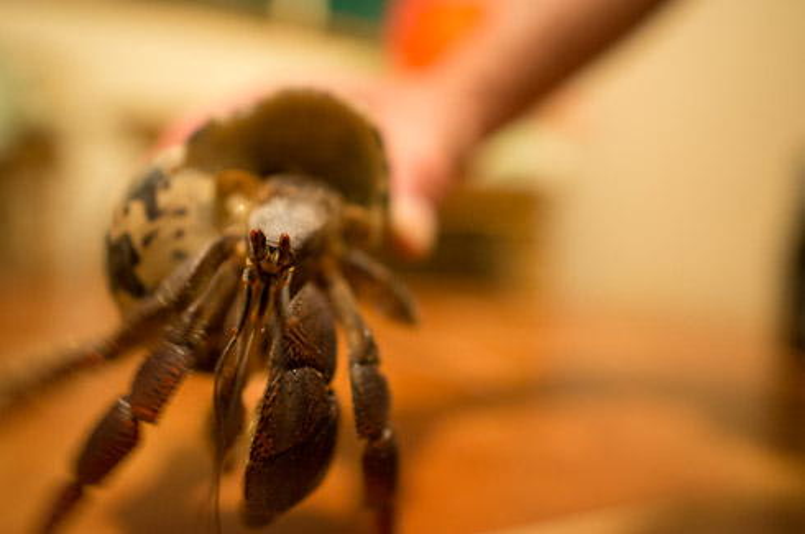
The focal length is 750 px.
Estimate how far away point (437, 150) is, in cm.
31.4
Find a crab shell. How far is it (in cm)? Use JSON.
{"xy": [242, 148], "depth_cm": 21.7}
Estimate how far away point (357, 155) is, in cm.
22.7
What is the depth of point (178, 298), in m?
0.184
